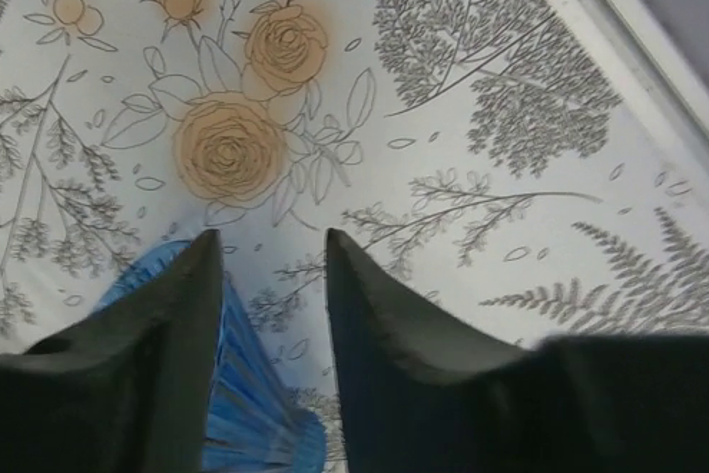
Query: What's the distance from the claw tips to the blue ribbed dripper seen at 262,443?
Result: Close to 88 mm.
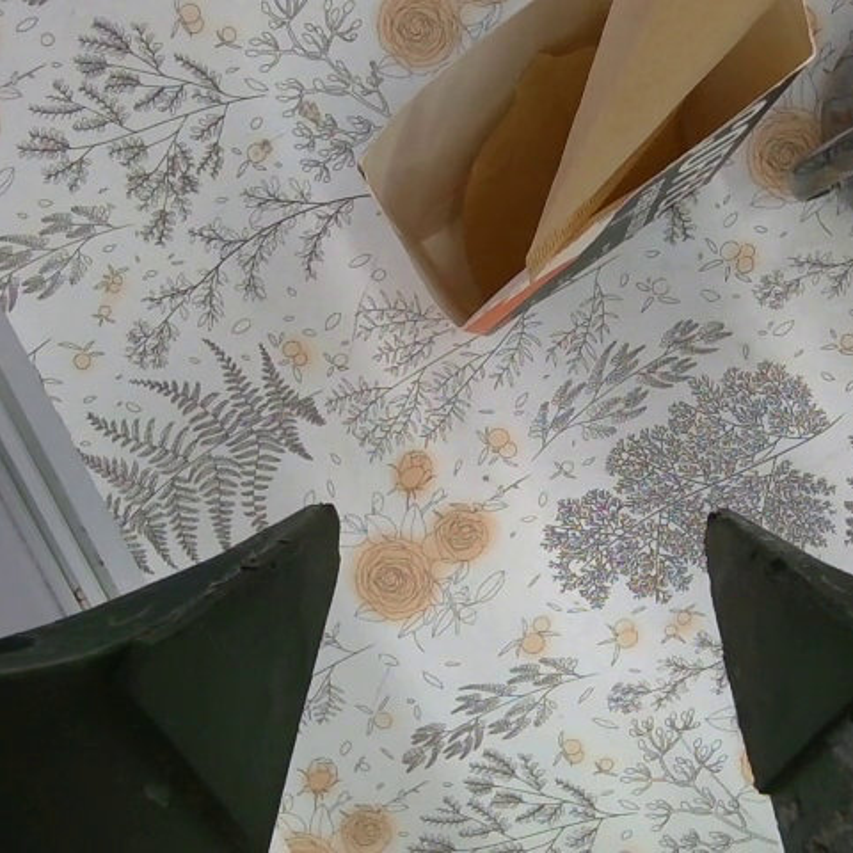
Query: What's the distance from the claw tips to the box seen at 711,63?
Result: Close to 129 mm.
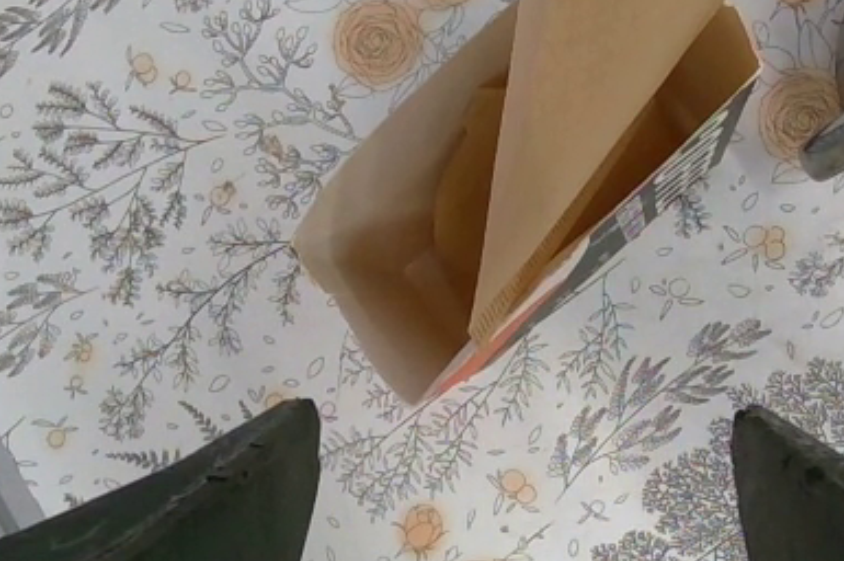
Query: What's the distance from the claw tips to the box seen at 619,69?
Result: Close to 80 mm.
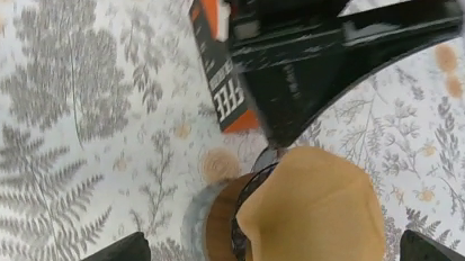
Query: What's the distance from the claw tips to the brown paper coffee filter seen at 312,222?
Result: Close to 165 mm.
